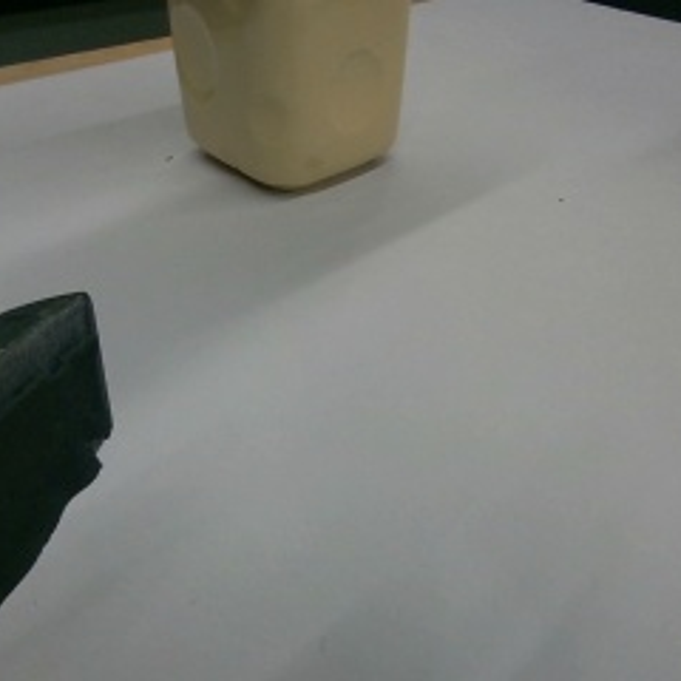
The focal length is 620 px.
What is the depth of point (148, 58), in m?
0.41
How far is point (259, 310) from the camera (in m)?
0.21
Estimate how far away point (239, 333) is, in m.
0.20
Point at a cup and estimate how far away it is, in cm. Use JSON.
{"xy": [290, 86], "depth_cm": 23.6}
